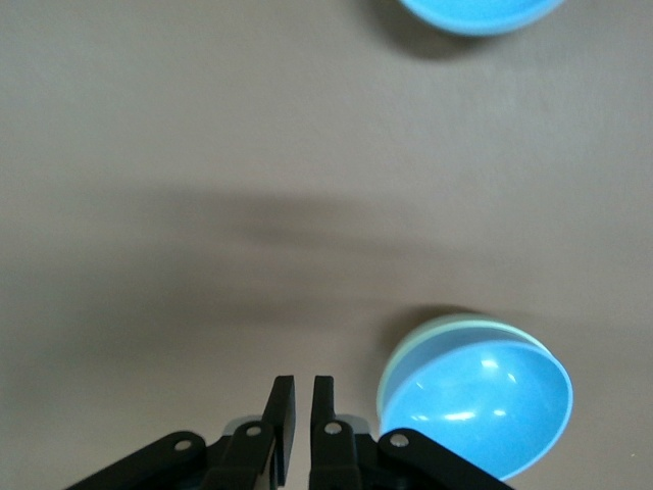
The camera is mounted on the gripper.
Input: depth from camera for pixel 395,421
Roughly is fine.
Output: 290 millimetres
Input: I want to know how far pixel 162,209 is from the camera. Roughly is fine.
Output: 321 millimetres
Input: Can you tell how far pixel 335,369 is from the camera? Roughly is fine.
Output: 344 millimetres
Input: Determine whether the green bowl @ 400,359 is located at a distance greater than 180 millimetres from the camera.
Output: yep
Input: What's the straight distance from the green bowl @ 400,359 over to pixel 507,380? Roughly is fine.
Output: 97 millimetres
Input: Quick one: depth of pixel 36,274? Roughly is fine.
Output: 345 millimetres
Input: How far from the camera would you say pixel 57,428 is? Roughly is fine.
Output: 385 millimetres
